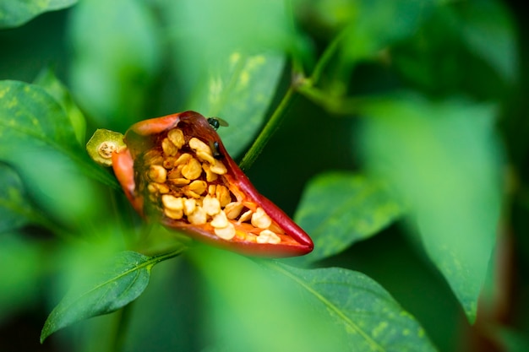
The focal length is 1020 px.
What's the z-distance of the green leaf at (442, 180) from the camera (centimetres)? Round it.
24 cm.
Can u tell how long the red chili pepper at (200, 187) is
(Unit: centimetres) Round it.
4 cm.
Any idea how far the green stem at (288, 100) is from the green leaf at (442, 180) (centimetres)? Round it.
5 cm.
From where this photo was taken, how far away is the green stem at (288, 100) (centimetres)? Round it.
21 cm.
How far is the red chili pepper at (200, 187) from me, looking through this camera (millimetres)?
191 mm.
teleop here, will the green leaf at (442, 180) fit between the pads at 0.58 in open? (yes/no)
No.
